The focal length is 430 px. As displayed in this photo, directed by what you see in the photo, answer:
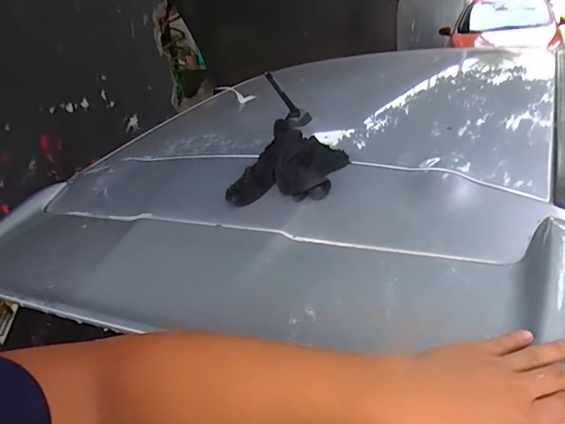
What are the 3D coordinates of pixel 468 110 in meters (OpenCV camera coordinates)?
(0.889, -0.483, 2.001)

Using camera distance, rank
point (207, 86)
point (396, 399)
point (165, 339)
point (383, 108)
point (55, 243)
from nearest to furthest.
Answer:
point (396, 399)
point (165, 339)
point (55, 243)
point (383, 108)
point (207, 86)

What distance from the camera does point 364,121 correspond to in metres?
1.940

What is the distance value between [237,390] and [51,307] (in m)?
0.357

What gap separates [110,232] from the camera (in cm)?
72.4

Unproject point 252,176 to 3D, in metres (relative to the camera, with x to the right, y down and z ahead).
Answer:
(-0.044, -0.053, 0.658)

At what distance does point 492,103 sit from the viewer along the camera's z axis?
2.021 m

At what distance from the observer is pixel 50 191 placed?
0.918m

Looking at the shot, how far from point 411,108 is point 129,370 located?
1.912 m

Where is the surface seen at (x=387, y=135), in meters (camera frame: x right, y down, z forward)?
(0.489, -0.358, 1.985)

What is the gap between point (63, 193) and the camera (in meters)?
0.904

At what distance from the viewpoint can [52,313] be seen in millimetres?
569

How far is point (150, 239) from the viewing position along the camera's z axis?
65.7cm

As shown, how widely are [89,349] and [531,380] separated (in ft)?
1.149

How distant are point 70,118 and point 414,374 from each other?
1852mm

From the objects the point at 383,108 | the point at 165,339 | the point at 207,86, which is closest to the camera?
the point at 165,339

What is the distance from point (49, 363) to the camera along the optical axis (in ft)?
1.049

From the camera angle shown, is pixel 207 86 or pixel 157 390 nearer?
pixel 157 390

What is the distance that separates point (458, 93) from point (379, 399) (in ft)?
6.667

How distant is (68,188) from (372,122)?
139.2 centimetres

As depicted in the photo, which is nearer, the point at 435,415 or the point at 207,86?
the point at 435,415

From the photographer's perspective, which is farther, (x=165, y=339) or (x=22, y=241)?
(x=22, y=241)

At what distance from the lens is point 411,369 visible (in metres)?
0.318
